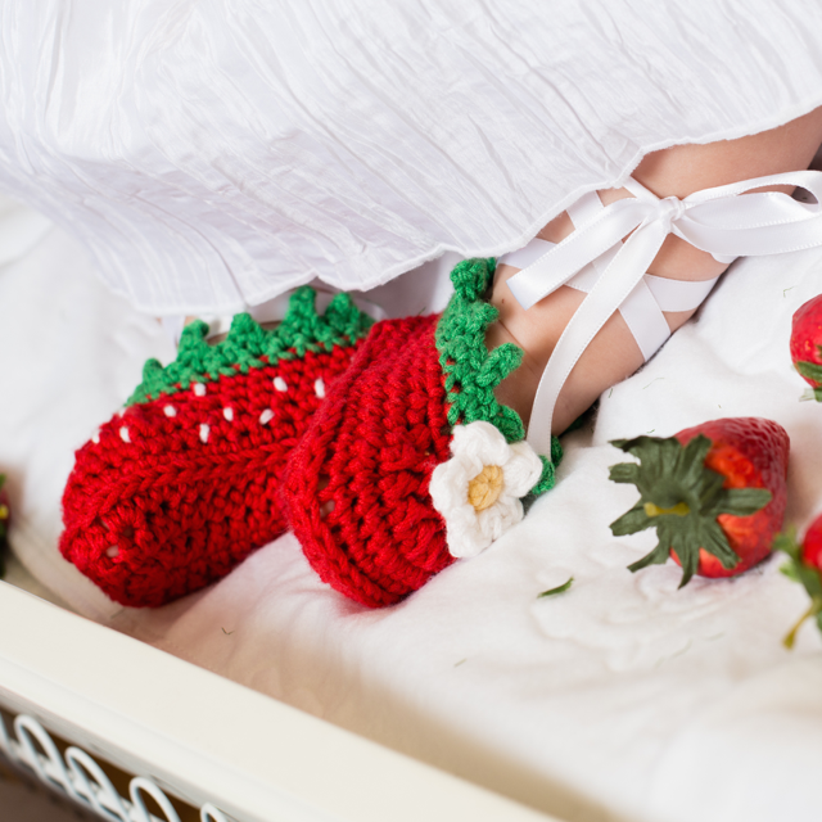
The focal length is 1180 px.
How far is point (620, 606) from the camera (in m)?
0.258
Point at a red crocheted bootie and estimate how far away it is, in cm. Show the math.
Location: (414, 452)
Edges: (344, 594), (491, 262)
Apparent size = sqrt((491 - 344)^2 + (594 - 262)^2) = 363 px
Physical size ≈ 9.1 cm
Depth = focal length * physical size / apparent size = 1180 * 9.1 / 363 = 29.6 cm
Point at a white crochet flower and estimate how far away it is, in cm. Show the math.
Location: (482, 487)
Edges: (459, 556), (500, 433)
Apparent size = sqrt((500 - 459)^2 + (556 - 433)^2) = 130 px
Physical size ≈ 3.2 cm
Depth = focal length * physical size / apparent size = 1180 * 3.2 / 130 = 29.0 cm
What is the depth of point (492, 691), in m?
0.246
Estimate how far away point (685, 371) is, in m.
0.316
